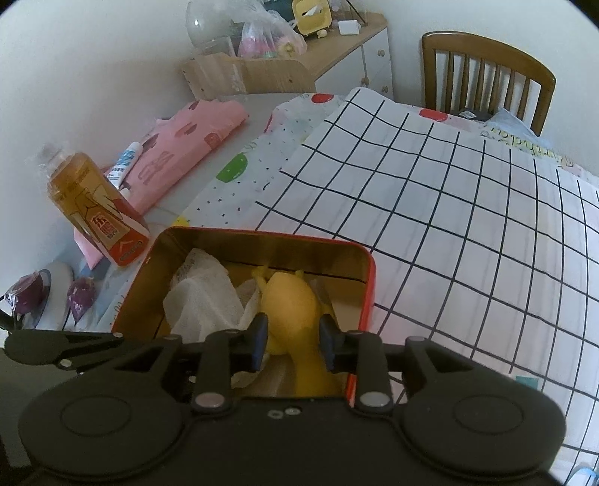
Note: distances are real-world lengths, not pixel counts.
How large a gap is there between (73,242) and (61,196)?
9.39 inches

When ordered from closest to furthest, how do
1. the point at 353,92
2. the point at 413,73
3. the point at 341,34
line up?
1. the point at 353,92
2. the point at 341,34
3. the point at 413,73

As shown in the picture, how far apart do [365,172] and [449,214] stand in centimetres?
10.6

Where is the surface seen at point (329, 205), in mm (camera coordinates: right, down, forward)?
(36, -51, 285)

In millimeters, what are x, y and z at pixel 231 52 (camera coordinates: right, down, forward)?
(-133, -425, 461)

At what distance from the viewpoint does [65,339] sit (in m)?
0.12

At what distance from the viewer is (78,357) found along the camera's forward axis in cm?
11.1

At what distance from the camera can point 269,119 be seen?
15.68 inches

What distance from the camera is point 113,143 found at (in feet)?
1.61

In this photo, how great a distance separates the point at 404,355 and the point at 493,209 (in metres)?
0.24

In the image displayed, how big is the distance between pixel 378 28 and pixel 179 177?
769mm

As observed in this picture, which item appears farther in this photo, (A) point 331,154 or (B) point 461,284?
(A) point 331,154

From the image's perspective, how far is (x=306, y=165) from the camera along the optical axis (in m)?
0.32

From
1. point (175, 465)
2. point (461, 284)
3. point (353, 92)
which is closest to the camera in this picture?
point (175, 465)

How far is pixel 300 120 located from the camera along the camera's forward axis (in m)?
0.39

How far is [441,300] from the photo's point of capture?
20.3 cm

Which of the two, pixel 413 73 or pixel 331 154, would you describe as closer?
pixel 331 154

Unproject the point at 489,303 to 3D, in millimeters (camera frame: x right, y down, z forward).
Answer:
(163, 40, 189)

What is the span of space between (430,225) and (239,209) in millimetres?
208

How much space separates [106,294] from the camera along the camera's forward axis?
11.81 inches

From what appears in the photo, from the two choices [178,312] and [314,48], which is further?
[314,48]

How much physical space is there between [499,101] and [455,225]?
0.82 m

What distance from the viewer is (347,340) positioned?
97 millimetres
